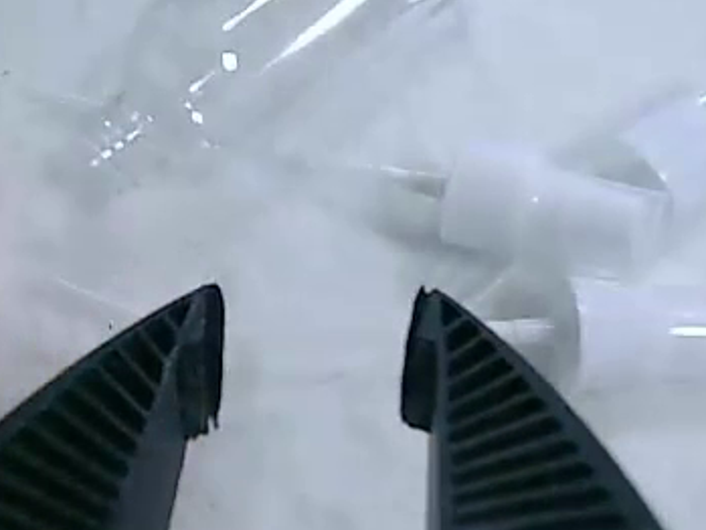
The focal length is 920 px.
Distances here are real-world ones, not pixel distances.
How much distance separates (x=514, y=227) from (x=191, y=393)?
0.315 ft

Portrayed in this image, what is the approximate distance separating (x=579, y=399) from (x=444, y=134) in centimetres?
6.9

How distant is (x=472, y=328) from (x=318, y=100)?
4.47 inches

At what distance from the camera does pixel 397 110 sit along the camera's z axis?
23.0cm

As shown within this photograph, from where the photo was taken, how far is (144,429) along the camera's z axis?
0.354 ft

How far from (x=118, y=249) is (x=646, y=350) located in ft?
0.387

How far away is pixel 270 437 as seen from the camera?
7.88 inches

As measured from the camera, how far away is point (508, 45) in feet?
0.776

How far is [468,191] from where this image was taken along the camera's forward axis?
0.201m

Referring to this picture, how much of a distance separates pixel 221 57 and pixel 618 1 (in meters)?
0.103

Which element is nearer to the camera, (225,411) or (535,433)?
(535,433)

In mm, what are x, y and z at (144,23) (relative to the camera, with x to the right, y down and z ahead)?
(-56, -65, 239)

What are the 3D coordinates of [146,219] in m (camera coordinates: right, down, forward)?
(-0.050, -0.011, 0.218)

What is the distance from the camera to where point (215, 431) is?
200 mm

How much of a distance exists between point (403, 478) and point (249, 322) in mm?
47

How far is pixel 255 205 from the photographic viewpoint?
0.220 meters

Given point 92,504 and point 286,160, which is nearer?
point 92,504

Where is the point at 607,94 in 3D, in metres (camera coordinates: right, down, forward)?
(0.062, -0.042, 0.231)

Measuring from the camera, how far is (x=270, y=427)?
0.201m

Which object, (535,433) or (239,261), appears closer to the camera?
(535,433)

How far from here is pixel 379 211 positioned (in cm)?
22.0
